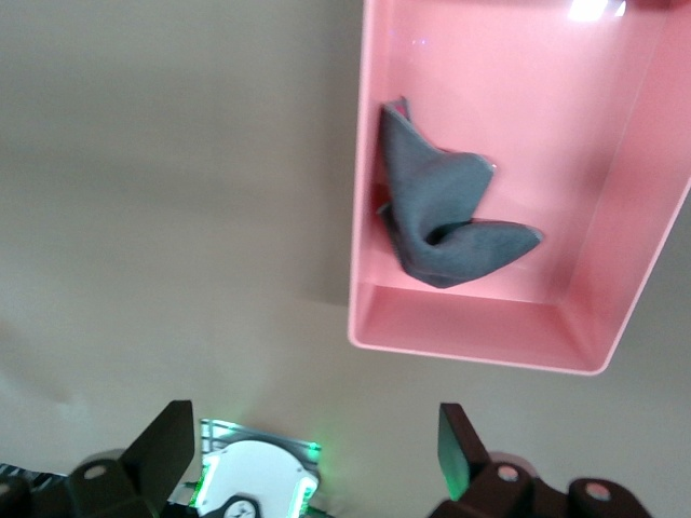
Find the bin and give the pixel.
column 475, row 351

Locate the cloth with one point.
column 443, row 220

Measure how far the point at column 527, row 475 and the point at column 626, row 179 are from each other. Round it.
14 inches

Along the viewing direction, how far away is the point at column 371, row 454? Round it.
25 inches

